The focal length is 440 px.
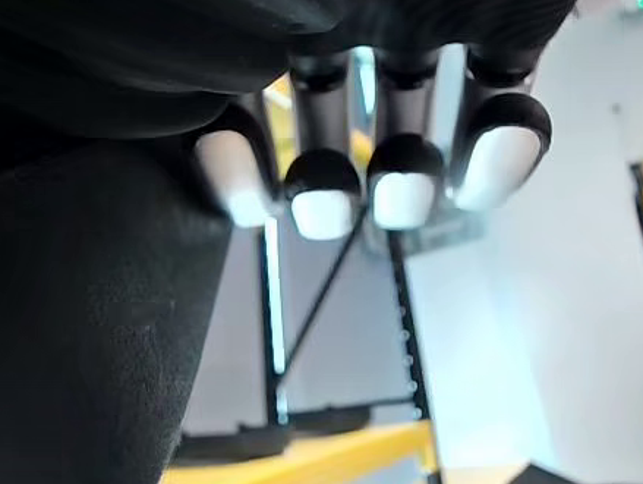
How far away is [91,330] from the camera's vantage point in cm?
6.6

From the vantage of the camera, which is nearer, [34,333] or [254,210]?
[34,333]

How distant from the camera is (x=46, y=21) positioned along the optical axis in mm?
51

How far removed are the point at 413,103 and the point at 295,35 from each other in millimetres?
42

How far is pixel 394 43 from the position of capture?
8.5cm

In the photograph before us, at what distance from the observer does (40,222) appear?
6.4 cm

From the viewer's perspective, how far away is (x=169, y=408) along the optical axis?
0.079 metres

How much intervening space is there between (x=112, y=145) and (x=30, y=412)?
44mm

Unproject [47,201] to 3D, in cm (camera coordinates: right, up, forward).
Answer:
(-4.0, 0.6, 6.6)

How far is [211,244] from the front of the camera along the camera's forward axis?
0.094 m

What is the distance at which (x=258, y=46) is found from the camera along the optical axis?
0.064 m

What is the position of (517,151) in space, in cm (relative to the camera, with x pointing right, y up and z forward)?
(4.4, 2.0, 9.7)

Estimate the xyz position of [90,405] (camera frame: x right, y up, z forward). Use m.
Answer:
(-0.033, -0.023, 0.065)

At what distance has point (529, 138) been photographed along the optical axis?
0.094 metres

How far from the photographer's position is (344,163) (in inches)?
4.44

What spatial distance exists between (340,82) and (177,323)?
0.067 m

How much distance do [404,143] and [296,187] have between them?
30 millimetres

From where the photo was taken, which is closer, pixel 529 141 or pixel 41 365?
pixel 41 365

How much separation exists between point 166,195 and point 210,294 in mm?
22

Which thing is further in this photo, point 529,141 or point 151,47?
point 529,141

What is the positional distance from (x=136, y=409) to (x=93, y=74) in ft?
0.168
